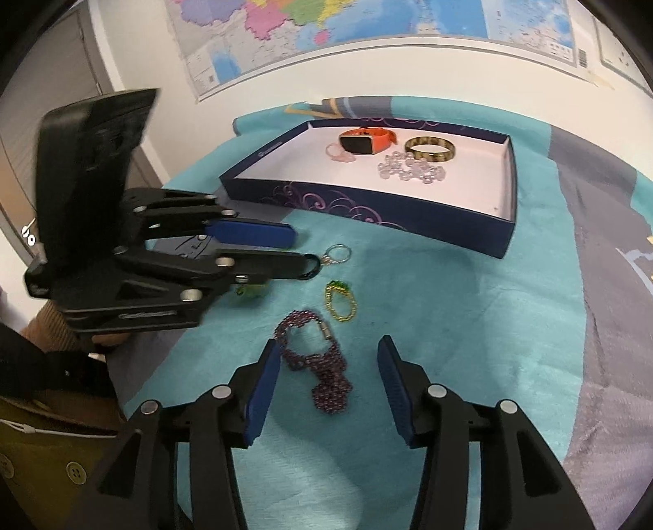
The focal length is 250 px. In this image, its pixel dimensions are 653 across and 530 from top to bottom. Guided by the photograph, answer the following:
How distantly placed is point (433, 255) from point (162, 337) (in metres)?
0.212

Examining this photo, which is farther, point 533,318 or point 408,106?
point 408,106

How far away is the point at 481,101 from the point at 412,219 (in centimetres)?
28.8

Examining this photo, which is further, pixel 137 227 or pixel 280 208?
pixel 280 208

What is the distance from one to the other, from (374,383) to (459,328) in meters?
0.054

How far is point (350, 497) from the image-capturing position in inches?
2.91

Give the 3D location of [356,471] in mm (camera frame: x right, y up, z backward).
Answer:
(13, -91, -83)

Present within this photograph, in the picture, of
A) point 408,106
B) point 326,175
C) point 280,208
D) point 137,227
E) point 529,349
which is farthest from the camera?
point 408,106

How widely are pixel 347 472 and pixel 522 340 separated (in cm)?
11.3

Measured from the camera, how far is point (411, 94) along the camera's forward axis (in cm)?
32.3

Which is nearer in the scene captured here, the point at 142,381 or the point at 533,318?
the point at 533,318

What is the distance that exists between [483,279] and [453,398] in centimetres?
9.5

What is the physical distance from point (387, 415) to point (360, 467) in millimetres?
28

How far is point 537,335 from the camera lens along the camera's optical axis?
99mm

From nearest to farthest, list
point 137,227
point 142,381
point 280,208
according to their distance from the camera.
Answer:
1. point 137,227
2. point 142,381
3. point 280,208

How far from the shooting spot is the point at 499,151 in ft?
0.738

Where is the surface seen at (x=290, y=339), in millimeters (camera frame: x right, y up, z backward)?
(-21, -43, -141)

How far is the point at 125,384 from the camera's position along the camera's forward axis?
0.138m

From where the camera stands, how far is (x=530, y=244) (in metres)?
0.141

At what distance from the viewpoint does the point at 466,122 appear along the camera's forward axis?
0.284m

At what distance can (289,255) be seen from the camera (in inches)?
5.67

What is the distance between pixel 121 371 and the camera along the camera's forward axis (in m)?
0.148

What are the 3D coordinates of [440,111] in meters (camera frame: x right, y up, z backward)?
(0.170, 0.234, -0.299)
